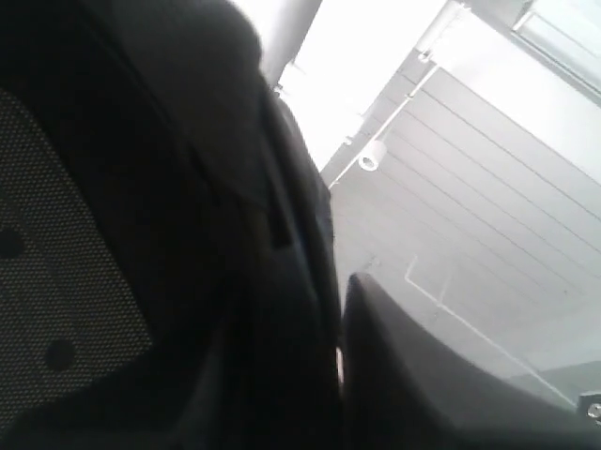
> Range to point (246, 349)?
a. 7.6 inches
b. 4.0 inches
b
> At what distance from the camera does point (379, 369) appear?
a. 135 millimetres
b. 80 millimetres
b
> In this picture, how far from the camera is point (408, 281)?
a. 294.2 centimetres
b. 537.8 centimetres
b
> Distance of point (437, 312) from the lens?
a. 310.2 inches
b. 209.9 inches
b
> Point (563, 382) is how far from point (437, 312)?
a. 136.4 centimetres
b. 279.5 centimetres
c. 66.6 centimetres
a
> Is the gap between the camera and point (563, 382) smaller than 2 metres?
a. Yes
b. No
b
